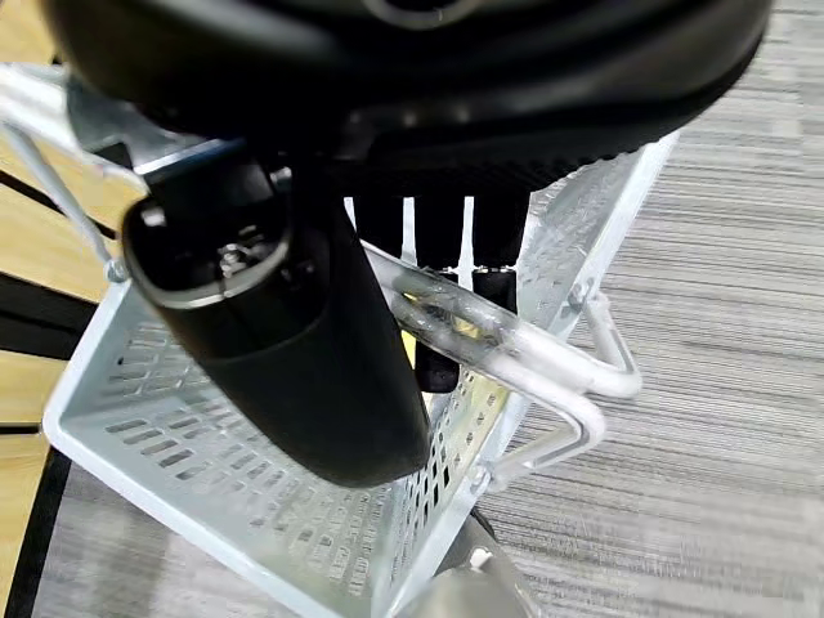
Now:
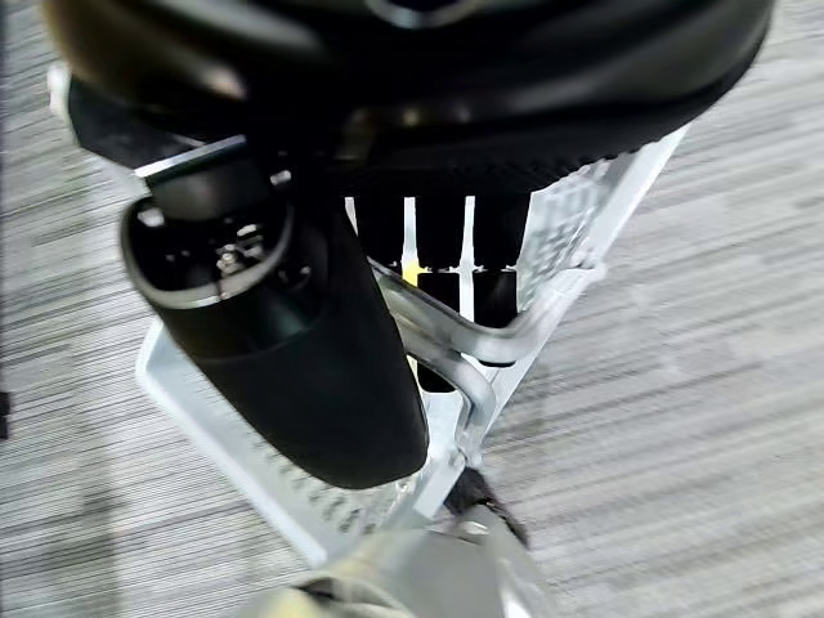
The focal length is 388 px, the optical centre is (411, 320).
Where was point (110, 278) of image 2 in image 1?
hidden
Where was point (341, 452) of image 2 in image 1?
on the gripper
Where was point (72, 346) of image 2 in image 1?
hidden
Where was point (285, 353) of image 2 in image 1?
on the gripper
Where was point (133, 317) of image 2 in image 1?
hidden
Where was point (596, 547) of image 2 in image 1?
out of view
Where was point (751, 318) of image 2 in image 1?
out of view
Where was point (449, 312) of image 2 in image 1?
moved
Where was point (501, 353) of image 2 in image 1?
moved
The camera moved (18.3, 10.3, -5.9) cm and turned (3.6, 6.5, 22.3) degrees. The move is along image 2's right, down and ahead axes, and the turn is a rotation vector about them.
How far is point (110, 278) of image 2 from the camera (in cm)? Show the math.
Same point in image 1: hidden, so can't triangulate
Estimated depth ~ 77.5 cm
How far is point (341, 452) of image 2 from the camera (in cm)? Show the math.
Same point in image 1: it moves with the camera, so can't triangulate
Estimated depth ~ 8.1 cm
